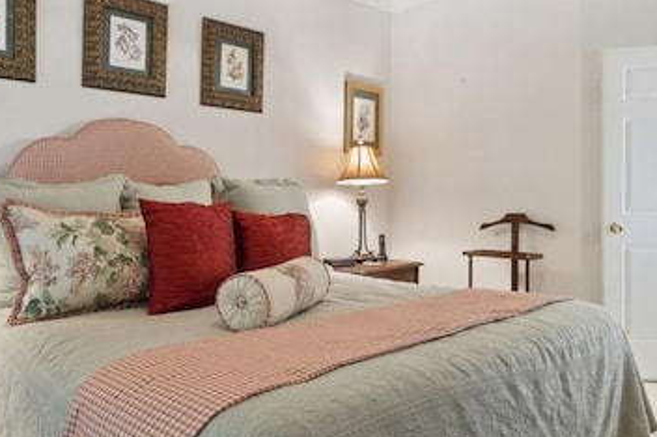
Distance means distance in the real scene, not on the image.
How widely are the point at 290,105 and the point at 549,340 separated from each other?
2536mm

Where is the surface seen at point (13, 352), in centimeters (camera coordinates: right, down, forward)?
(-88, 37, 159)

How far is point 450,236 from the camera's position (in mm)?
4320

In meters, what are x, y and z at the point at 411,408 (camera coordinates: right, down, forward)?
(0.17, 0.40, 1.24)

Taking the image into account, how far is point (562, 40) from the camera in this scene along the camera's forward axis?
12.3ft

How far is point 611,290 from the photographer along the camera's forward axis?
3.66 metres

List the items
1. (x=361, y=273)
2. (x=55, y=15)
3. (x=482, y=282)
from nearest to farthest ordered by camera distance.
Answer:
(x=55, y=15), (x=361, y=273), (x=482, y=282)

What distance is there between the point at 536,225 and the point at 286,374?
3.02m

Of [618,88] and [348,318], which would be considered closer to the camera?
[348,318]

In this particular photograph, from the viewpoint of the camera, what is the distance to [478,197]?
4.18m

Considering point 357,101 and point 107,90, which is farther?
point 357,101

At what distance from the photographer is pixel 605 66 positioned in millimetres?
3618

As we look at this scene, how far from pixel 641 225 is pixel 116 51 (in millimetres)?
3177

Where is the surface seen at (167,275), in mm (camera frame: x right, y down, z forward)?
(-563, 197, 2000)

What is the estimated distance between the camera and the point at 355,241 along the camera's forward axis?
4.35m

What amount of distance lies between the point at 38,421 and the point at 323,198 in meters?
2.86

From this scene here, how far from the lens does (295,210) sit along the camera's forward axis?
298 centimetres

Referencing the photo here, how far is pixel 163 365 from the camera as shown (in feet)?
4.25

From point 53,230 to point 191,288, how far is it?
0.50 m

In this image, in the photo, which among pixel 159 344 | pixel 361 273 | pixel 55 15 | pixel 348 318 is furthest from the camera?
pixel 361 273

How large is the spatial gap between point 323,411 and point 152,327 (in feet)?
2.63

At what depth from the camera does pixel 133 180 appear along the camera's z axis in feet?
9.57

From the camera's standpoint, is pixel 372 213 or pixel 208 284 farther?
pixel 372 213
